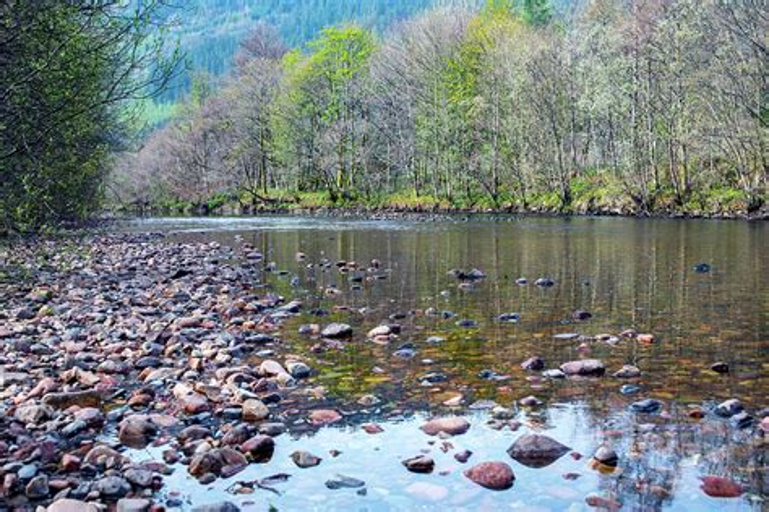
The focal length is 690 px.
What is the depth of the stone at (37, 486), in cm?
464.5
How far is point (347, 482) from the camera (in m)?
4.90
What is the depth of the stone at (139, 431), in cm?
583.2
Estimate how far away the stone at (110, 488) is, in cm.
470.7
